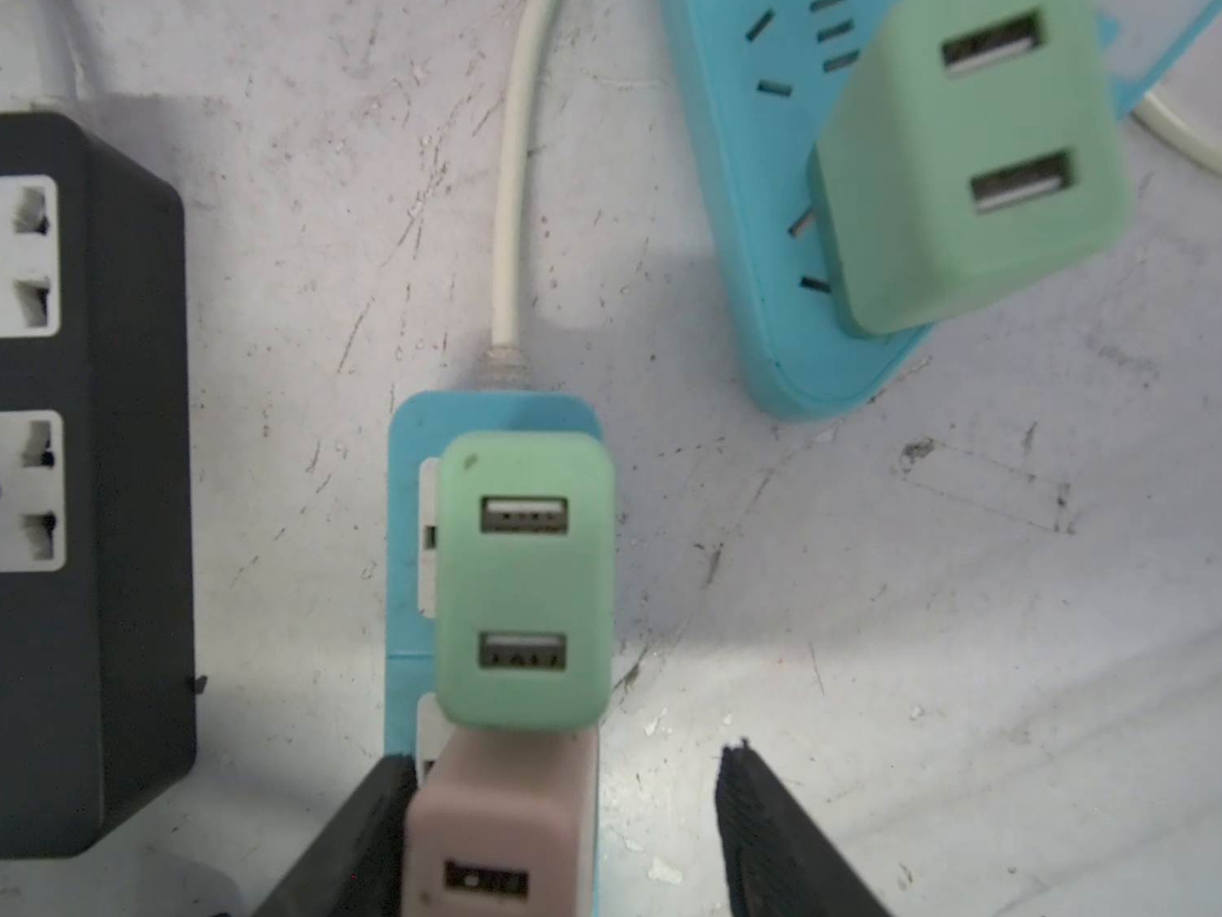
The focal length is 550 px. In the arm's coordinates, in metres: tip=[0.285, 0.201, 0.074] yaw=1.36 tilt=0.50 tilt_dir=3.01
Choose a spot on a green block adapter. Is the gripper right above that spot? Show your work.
Green block adapter: pixel (526, 488)
Where the gripper would land: (556, 780)
Error right in the picture: about -0.003 m
Error up in the picture: about 0.047 m
Picture right, in the arm's axes = (cos(yaw), sin(yaw)) = (cos(1.36), sin(1.36)) = (0.209, 0.978)
Picture up, in the arm's axes = (-sin(yaw), cos(yaw)) = (-0.978, 0.209)
Move = error right * picture right + error up * picture up = -0.003 * (0.209, 0.978) + 0.047 * (-0.978, 0.209) = (-0.047, 0.007) m
Goal = tip + move = (0.285, 0.201) + (-0.047, 0.007) = (0.238, 0.208) m
Distance to move = sqrt((-0.047)^2 + 0.007^2) = 0.048 m
Lined up (within 0.02 m)? 0.048 >= 0.02, so no
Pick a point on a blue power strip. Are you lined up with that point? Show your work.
Blue power strip: pixel (763, 55)
Where the gripper would land: (556, 780)
Error right in the picture: about 0.045 m
Error up in the picture: about 0.137 m
Picture right, in the arm's axes = (cos(yaw), sin(yaw)) = (cos(1.36), sin(1.36)) = (0.209, 0.978)
Picture up, in the arm's axes = (-sin(yaw), cos(yaw)) = (-0.978, 0.209)
Move = error right * picture right + error up * picture up = 0.045 * (0.209, 0.978) + 0.137 * (-0.978, 0.209) = (-0.125, 0.073) m
Goal = tip + move = (0.285, 0.201) + (-0.125, 0.073) = (0.160, 0.274) m
Distance to move = sqrt((-0.125)^2 + 0.073^2) = 0.145 m
Lined up (within 0.02 m)? 0.145 >= 0.02, so no
